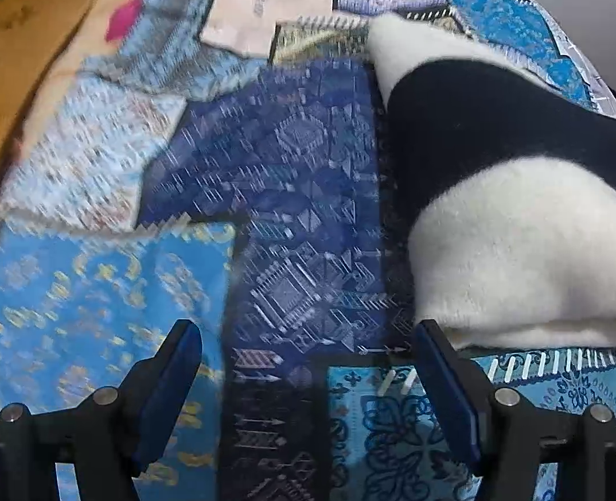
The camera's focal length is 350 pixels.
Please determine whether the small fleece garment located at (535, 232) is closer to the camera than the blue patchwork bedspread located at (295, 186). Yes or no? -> yes
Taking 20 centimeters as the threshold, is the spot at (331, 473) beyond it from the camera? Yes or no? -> no
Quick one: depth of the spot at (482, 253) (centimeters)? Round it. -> About 12 centimeters from the camera.
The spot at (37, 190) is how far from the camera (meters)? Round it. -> Estimated at 0.20 meters.
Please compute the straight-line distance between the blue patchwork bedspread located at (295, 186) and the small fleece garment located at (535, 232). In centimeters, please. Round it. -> Estimated: 13 centimeters.
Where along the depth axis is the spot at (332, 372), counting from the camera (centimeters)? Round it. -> Depth: 15 centimeters.
